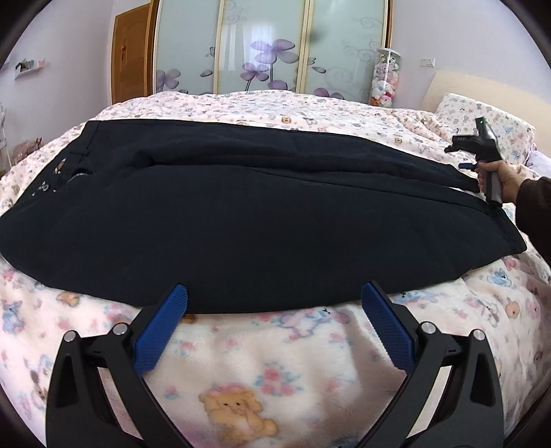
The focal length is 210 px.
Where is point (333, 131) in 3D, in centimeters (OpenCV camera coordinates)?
(13.2, -21.5, 43.8)

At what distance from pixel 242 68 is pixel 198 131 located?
6.360 ft

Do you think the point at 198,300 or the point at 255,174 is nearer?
the point at 198,300

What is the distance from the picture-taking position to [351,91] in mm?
1764

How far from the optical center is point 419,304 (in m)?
0.115

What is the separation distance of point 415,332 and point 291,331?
6.1 cm

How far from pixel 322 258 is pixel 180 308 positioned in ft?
0.307

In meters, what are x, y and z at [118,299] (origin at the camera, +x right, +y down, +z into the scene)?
(-0.093, 0.044, 0.094)

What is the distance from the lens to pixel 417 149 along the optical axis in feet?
1.435

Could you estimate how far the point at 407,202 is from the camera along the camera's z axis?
0.212m

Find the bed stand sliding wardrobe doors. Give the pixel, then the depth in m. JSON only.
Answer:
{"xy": [269, 45], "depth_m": 1.478}

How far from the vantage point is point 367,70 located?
5.232 feet

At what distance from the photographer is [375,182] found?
0.244m

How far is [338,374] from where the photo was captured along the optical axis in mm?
77

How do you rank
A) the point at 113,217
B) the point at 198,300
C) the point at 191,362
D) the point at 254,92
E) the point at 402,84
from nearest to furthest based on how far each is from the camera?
1. the point at 191,362
2. the point at 198,300
3. the point at 113,217
4. the point at 254,92
5. the point at 402,84

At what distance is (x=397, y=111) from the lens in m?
0.902

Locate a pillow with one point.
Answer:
[509, 129]

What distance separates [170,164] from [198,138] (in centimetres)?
5.2

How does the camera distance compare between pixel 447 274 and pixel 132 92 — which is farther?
pixel 132 92
